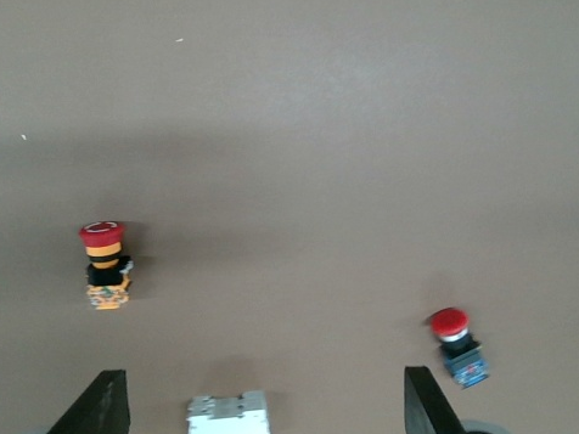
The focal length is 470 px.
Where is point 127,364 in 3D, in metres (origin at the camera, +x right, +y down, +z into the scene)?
(-0.165, 0.149, 0.483)

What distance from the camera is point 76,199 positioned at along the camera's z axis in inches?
17.45

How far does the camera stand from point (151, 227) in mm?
456

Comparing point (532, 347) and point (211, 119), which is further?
point (532, 347)

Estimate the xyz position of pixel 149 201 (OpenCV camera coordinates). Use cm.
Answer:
(-13.4, -1.5, 45.0)

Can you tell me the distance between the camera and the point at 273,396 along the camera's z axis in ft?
1.664

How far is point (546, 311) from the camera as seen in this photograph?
0.516 meters

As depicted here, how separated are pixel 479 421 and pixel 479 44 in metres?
0.414

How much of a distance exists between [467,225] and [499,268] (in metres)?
0.062

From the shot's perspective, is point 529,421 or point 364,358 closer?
point 364,358

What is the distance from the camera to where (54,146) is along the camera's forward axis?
0.431 m

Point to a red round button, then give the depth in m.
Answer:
(457,345), 0.483 m

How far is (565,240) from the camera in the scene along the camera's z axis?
0.500 meters

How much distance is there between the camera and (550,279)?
0.508m

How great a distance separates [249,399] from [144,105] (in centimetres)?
31.1

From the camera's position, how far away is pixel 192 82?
43.1 centimetres

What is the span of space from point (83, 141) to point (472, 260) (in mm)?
405

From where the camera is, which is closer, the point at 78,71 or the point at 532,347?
the point at 78,71
